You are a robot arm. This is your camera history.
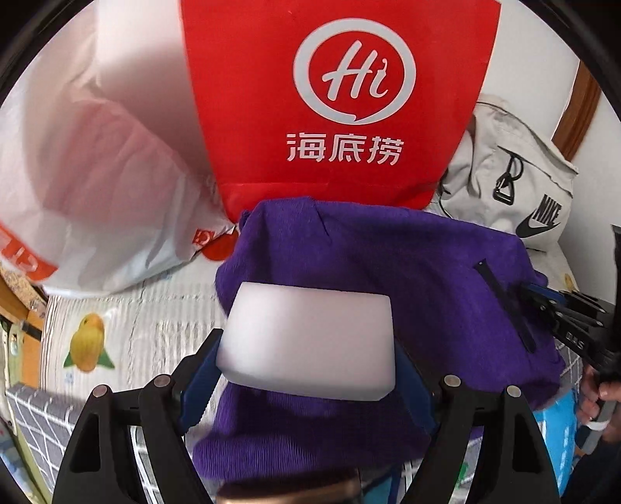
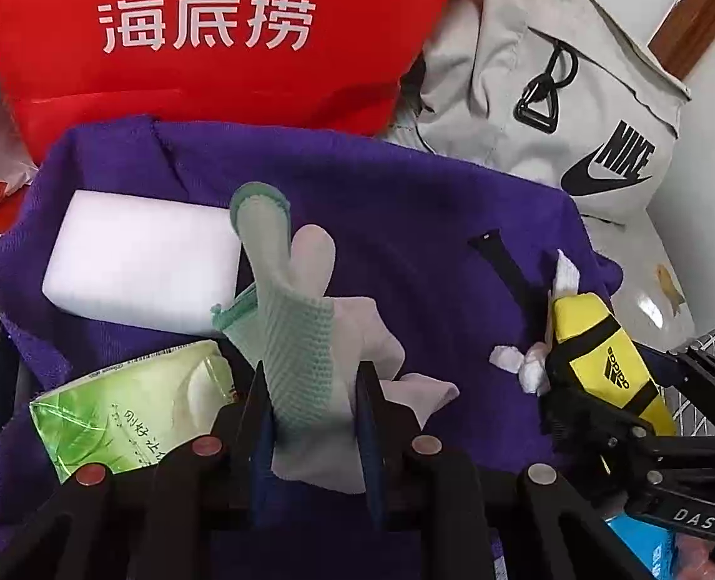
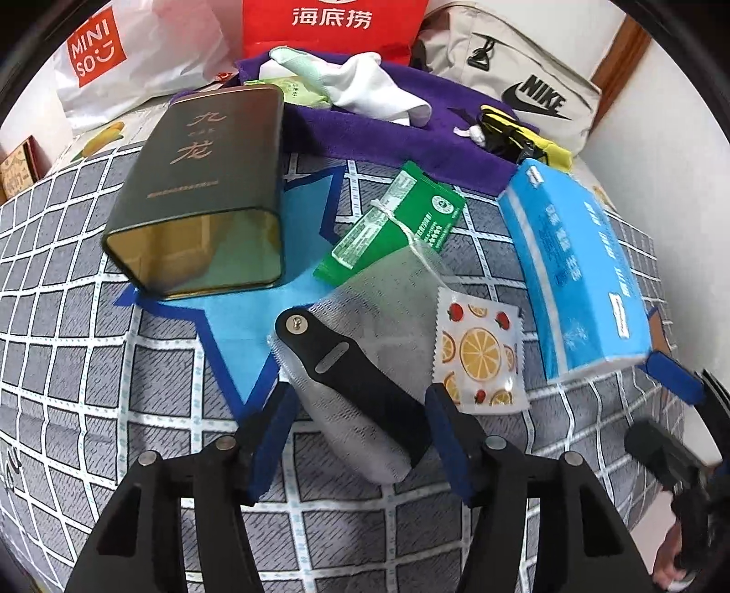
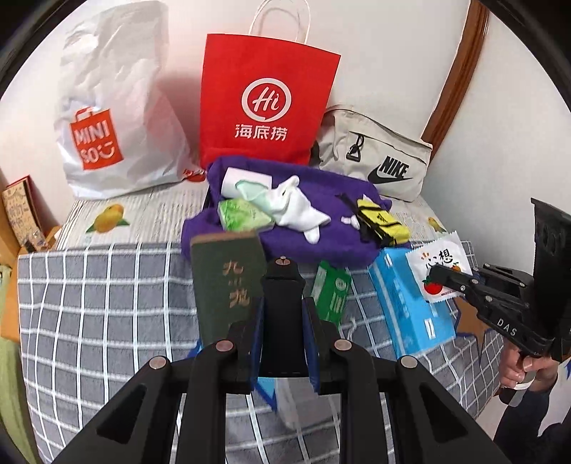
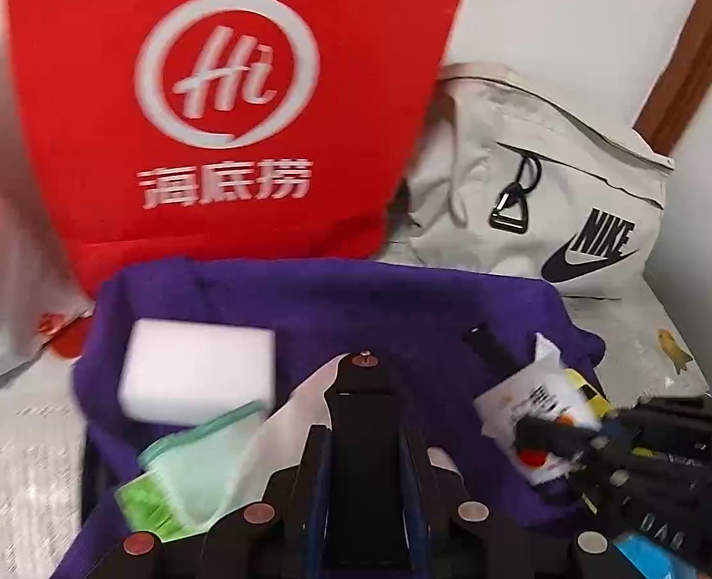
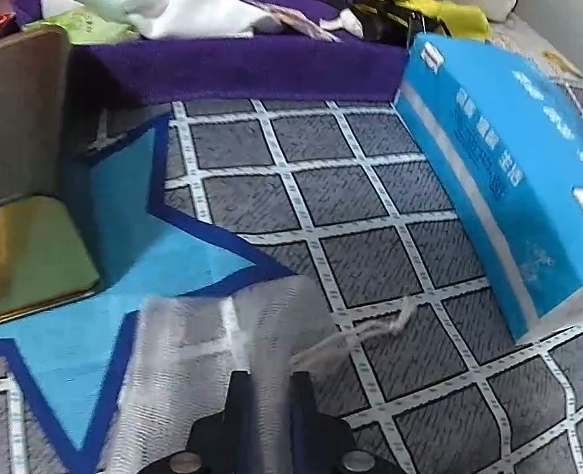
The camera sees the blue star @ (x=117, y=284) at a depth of 14.4 centimetres.
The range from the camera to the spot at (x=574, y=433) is 12.9 centimetres.
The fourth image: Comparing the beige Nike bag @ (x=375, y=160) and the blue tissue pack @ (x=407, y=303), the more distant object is the beige Nike bag.
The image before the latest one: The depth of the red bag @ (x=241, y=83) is 16.7 centimetres.
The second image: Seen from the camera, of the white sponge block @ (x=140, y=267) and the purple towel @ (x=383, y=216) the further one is the purple towel.
